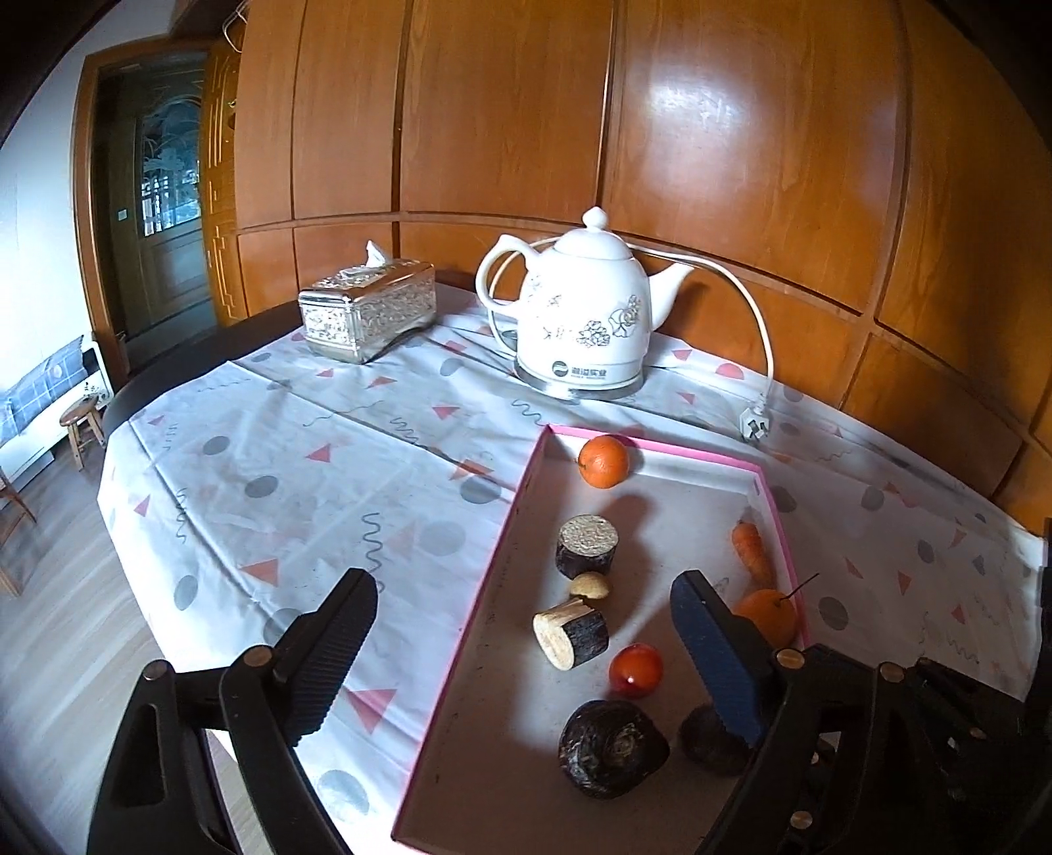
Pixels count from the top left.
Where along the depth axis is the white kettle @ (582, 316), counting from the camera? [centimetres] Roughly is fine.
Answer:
37
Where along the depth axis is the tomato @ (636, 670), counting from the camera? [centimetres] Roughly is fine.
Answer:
17
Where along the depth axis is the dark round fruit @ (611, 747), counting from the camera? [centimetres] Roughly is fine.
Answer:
13
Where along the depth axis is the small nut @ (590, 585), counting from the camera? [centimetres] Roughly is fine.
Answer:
20
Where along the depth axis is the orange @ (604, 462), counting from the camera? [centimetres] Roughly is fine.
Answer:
29
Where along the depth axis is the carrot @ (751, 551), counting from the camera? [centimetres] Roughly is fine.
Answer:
24
